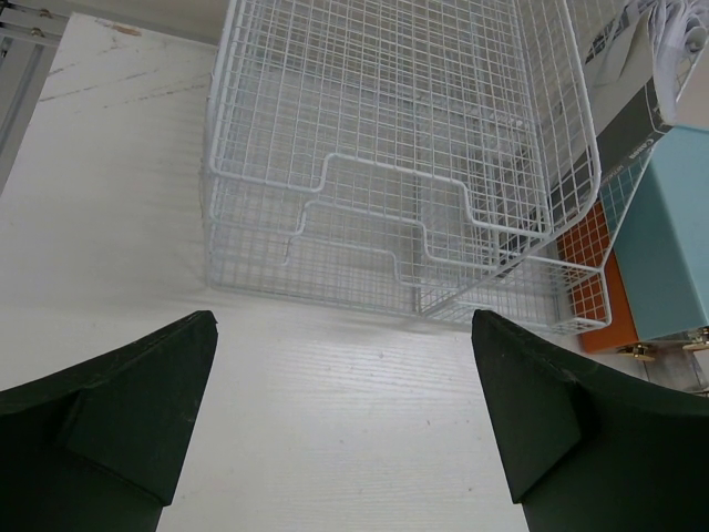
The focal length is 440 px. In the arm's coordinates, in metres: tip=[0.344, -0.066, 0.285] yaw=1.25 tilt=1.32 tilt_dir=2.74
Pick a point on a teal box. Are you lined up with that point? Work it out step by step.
Teal box: at (663, 238)
Going straight down, the gripper lands at: (266, 411)
Offset right in the picture ≈ 0.355 m
Offset up in the picture ≈ 0.152 m
Picture right, in the arm's axes = (cos(yaw), sin(yaw)) = (cos(1.25), sin(1.25)) = (0.315, 0.949)
Picture up, in the arm's axes = (-sin(yaw), cos(yaw)) = (-0.949, 0.315)
Move = offset right * picture right + offset up * picture up = 0.355 * (0.315, 0.949) + 0.152 * (-0.949, 0.315) = (-0.032, 0.385) m
Target = tip + move = (0.344, -0.066) + (-0.032, 0.385) = (0.312, 0.319) m
Length of the move = sqrt((-0.032)^2 + 0.385^2) = 0.386 m
Lined up (within 0.02 m)? 0.386 >= 0.02, so no
